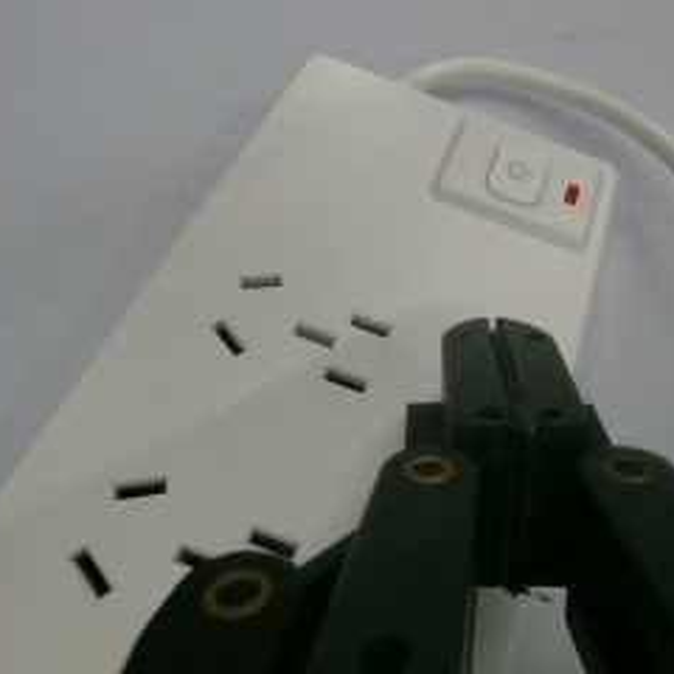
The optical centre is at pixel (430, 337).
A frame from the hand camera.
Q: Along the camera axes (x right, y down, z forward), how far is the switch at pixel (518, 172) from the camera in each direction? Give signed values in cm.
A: (2.1, -3.9, 14.5)
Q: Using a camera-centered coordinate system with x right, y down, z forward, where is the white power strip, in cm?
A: (-0.7, -2.6, 13.4)
